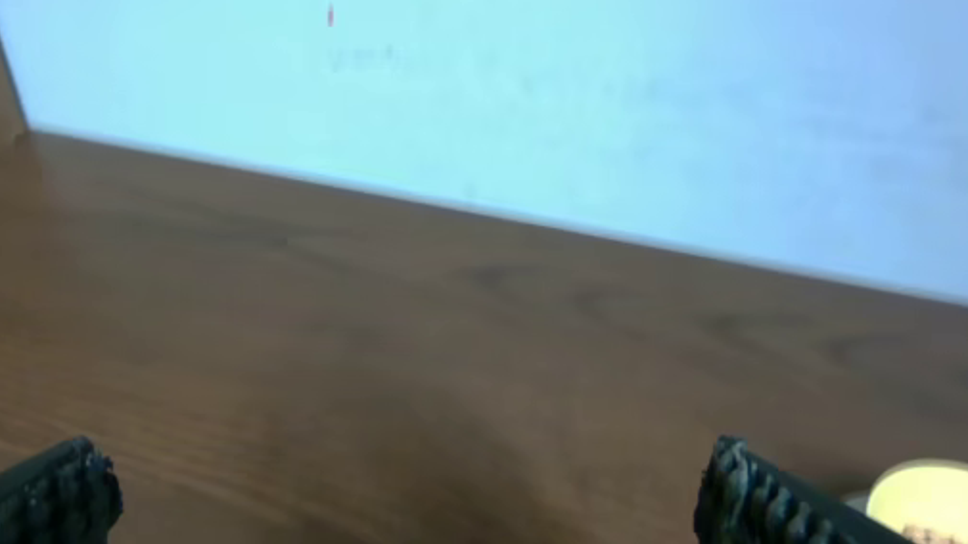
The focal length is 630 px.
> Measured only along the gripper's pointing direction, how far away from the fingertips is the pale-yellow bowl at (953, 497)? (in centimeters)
Looks like 15.2 centimeters.
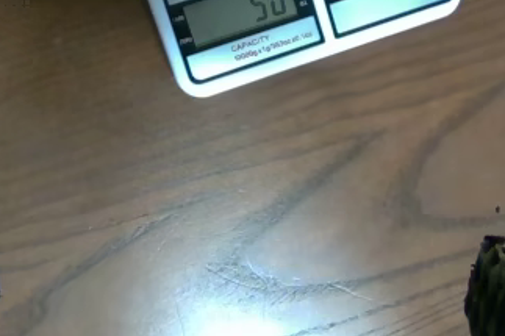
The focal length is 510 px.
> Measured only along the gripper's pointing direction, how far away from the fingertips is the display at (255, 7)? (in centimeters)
Looks like 16.2 centimeters.
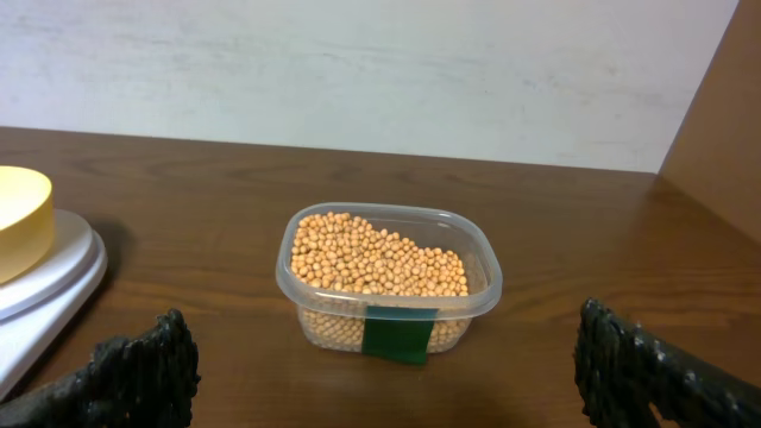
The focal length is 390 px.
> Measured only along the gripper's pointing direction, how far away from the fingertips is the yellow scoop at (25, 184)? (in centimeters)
Looks like 20.6 centimeters.
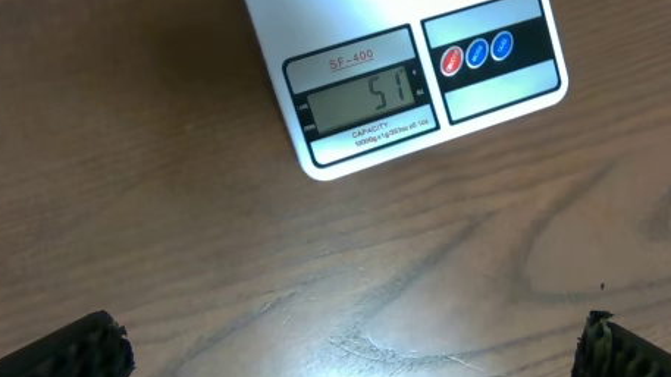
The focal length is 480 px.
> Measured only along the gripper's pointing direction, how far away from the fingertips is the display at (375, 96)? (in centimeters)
Looks like 16.2 centimeters.
